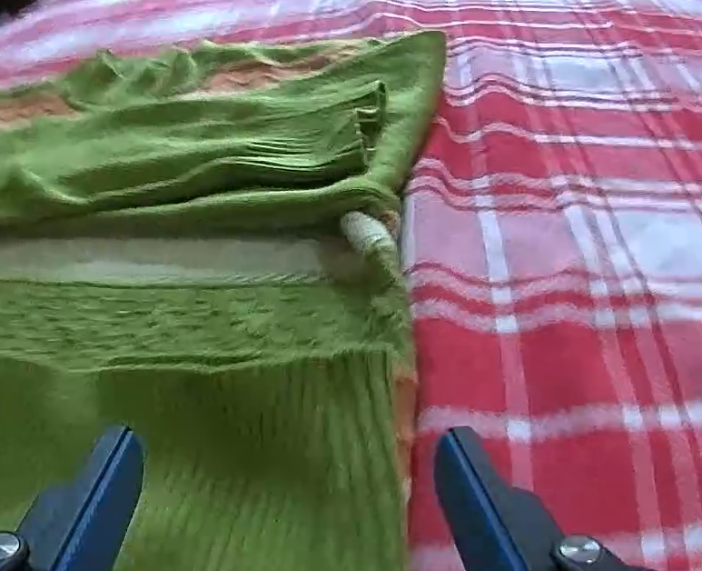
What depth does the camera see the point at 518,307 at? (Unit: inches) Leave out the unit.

7.2

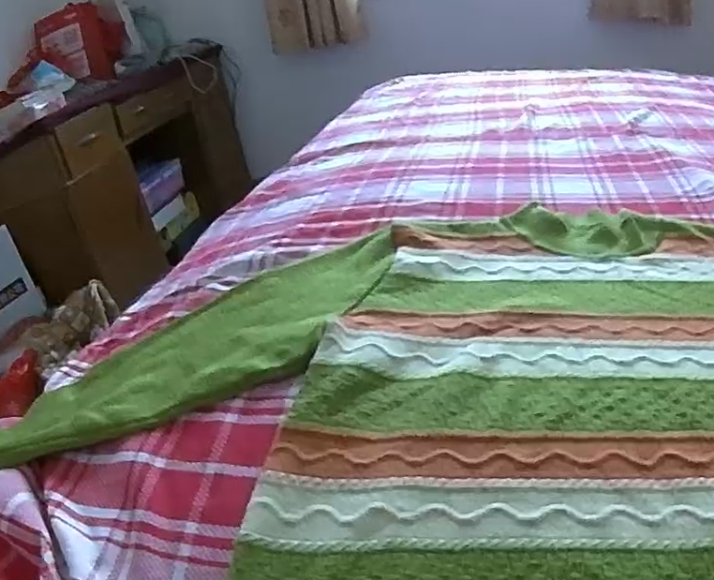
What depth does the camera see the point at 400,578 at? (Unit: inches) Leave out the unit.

9.4

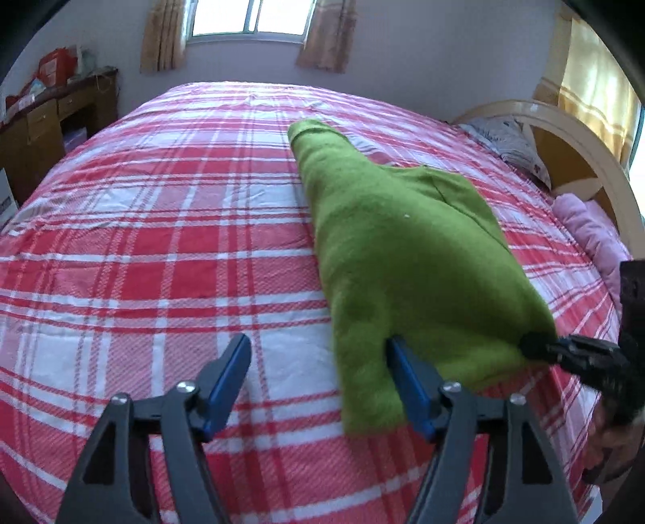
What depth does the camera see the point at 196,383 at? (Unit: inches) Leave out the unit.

2.8

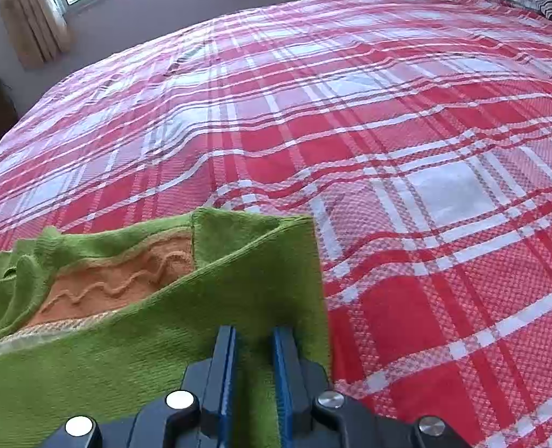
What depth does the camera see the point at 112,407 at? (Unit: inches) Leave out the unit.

4.2

